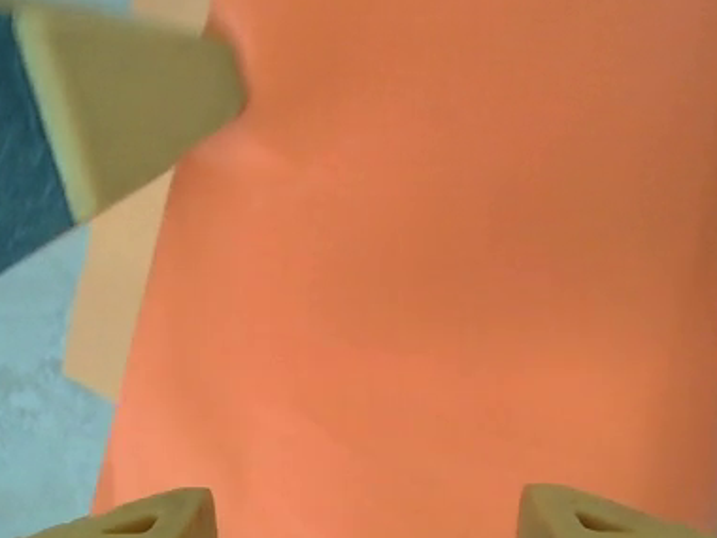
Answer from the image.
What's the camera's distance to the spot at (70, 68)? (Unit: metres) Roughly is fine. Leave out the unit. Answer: 0.12
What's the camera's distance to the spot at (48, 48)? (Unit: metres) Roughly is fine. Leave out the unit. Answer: 0.12
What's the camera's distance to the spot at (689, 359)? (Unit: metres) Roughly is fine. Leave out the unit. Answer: 0.17
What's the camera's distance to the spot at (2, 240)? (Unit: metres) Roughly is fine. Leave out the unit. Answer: 0.13
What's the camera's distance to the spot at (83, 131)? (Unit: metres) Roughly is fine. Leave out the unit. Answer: 0.12
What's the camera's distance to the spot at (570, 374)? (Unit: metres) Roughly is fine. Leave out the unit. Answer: 0.16
